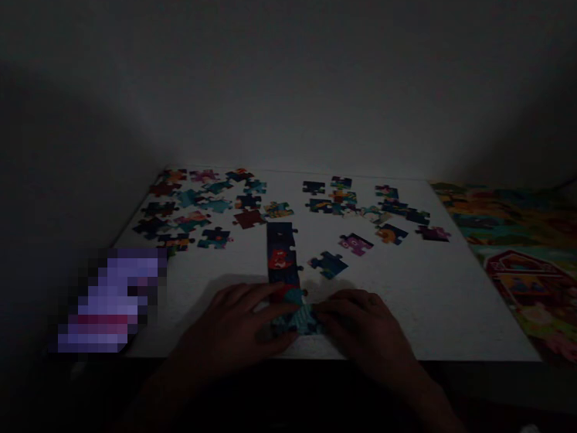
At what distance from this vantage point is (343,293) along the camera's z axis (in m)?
0.297

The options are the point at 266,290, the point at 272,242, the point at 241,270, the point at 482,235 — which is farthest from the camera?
the point at 482,235

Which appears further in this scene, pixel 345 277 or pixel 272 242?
pixel 272 242

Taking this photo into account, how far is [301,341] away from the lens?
275 millimetres

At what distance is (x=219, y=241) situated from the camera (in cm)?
38.4

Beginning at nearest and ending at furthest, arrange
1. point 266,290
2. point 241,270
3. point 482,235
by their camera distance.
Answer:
point 266,290, point 241,270, point 482,235

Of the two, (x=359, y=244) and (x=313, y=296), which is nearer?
(x=313, y=296)

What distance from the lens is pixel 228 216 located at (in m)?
0.427

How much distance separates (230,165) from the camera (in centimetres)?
53.7

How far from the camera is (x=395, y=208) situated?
48.1 cm

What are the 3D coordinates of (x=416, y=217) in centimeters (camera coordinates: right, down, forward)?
(24.8, 0.3, 46.7)

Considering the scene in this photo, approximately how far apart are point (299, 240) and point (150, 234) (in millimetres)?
241

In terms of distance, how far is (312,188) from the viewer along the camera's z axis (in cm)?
51.2

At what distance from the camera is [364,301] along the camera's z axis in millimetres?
278

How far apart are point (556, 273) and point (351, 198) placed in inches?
14.97

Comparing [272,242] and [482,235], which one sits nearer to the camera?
[272,242]

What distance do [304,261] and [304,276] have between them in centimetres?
3.2

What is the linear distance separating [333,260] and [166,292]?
0.245 metres

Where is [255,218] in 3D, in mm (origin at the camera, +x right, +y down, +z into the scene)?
(-58, 6, 427)

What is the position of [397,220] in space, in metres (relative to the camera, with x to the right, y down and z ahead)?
(0.206, 0.010, 0.455)

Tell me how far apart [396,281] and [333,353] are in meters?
0.162

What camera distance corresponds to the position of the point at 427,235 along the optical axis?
0.432 metres

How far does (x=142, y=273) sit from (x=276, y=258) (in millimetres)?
183
